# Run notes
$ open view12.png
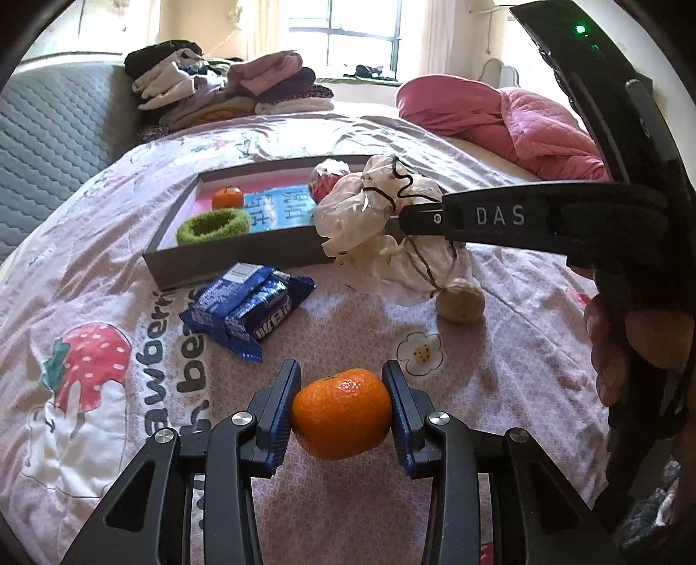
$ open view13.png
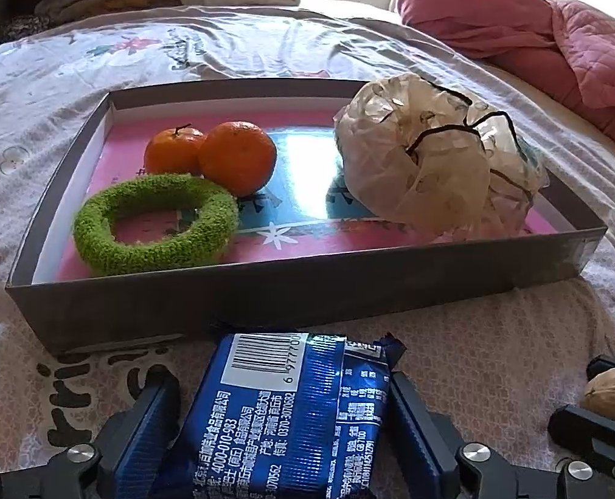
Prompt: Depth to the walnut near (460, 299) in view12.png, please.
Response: Roughly 6.3 inches.

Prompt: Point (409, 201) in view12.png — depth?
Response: Roughly 5.8 inches.

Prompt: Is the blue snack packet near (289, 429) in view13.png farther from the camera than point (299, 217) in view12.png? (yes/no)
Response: No.

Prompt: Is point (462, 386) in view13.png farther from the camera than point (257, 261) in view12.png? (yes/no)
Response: No.

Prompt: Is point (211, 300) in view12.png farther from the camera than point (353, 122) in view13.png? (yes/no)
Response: No.

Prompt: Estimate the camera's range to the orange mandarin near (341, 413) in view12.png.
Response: Roughly 3.3 inches.

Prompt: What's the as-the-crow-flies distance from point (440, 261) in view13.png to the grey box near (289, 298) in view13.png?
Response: Roughly 2.4 inches.

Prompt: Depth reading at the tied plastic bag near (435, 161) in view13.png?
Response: Roughly 6.0 inches.

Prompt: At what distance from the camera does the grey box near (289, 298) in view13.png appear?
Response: Roughly 5.2 inches.

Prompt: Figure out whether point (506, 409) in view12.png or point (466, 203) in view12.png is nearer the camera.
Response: Point (466, 203) in view12.png.

